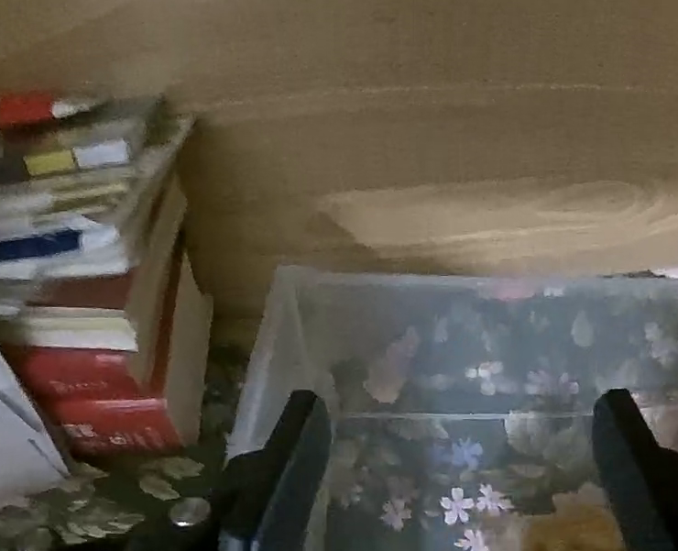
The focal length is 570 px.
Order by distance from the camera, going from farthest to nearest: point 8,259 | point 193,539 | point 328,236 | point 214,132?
point 328,236 > point 214,132 > point 8,259 > point 193,539

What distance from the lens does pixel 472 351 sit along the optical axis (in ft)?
0.82

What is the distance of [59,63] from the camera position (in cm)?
22.9

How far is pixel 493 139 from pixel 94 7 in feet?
0.66

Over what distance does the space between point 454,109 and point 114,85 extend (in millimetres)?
163

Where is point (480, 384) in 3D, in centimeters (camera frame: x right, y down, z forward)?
(6.7, 5.3, 26.3)

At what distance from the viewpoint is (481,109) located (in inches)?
10.04

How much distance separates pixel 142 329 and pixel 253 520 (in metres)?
0.15

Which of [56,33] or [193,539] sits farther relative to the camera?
[56,33]

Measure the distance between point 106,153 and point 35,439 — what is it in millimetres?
122

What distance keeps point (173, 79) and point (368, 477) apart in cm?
19.5

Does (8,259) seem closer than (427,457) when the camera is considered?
Yes

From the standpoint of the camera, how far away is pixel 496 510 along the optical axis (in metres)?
0.21

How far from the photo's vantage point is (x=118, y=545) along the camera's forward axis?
0.08 metres

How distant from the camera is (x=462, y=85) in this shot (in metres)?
0.25

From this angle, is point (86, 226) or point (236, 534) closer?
point (236, 534)

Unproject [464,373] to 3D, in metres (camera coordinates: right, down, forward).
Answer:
(0.059, 0.047, 0.261)

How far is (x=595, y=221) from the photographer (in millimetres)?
300

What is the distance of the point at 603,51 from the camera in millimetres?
233

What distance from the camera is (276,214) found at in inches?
11.47

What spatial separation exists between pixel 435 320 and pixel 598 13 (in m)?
0.16

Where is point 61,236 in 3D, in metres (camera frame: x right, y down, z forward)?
(-0.092, -0.012, 0.170)

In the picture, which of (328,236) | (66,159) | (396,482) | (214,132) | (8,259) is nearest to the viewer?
(8,259)
